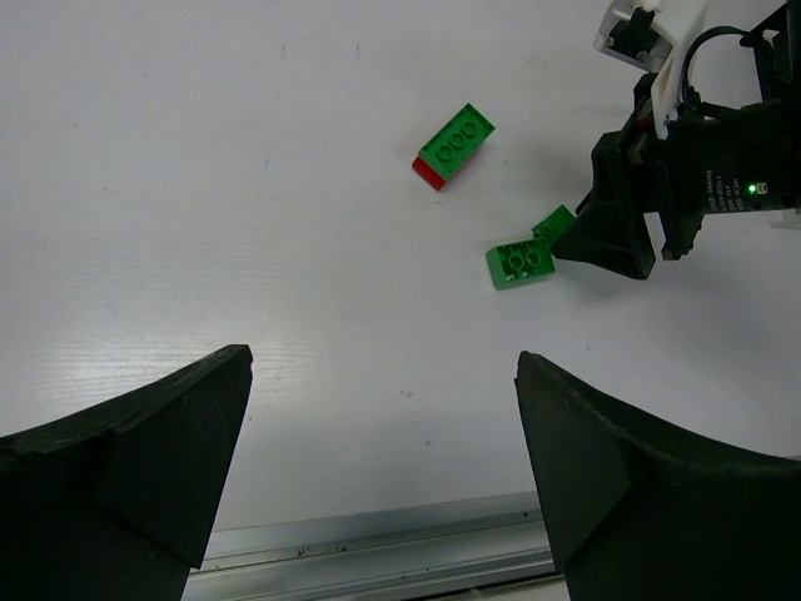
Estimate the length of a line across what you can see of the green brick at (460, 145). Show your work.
Physical span ~ 3.1 cm
Endpoints: (443, 127), (470, 155)
Span in the image = sqrt((470 - 443)**2 + (155 - 127)**2) = 39 px
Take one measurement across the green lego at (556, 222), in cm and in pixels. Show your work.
Physical span ~ 3.4 cm
Endpoints: (539, 240), (568, 211)
Span in the image = sqrt((568 - 539)**2 + (240 - 211)**2) = 41 px
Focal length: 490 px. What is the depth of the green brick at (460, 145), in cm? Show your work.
Distance from the camera = focal length * physical span / span in the image = 490 * 3.1 / 39 = 38.9 cm
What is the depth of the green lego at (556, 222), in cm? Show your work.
Distance from the camera = focal length * physical span / span in the image = 490 * 3.4 / 41 = 40.6 cm
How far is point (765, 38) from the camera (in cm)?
53.1
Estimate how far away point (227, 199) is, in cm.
37.3
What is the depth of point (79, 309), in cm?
33.6
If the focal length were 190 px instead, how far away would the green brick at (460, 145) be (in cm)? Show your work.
Distance from the camera = focal length * physical span / span in the image = 190 * 3.1 / 39 = 15.1 cm
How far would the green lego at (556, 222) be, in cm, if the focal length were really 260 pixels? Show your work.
Distance from the camera = focal length * physical span / span in the image = 260 * 3.4 / 41 = 21.6 cm
